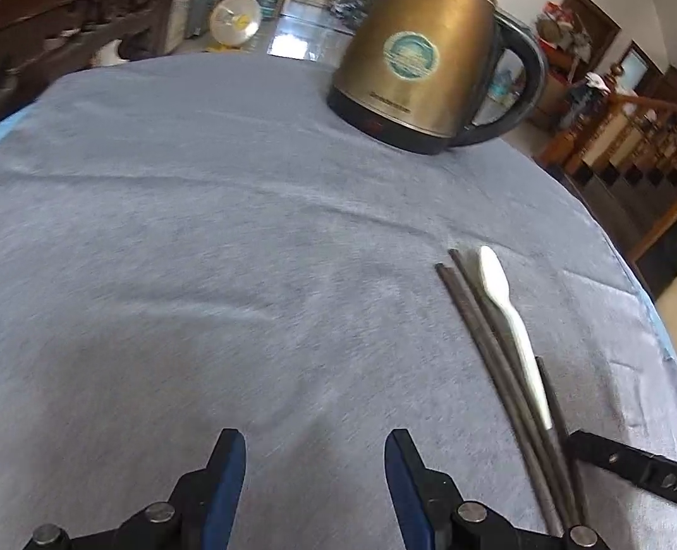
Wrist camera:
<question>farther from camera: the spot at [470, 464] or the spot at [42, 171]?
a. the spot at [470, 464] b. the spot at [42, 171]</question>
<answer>b</answer>
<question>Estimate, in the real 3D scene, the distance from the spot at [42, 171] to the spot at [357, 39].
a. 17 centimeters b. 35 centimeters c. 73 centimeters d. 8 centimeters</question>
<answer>b</answer>
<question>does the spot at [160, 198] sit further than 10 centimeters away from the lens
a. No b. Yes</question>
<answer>b</answer>
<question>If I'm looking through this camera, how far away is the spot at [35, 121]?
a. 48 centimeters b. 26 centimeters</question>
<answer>b</answer>
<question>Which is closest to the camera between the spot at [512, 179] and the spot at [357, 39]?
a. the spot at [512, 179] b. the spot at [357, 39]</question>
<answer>b</answer>
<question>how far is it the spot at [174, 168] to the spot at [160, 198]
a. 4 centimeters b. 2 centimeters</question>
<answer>a</answer>
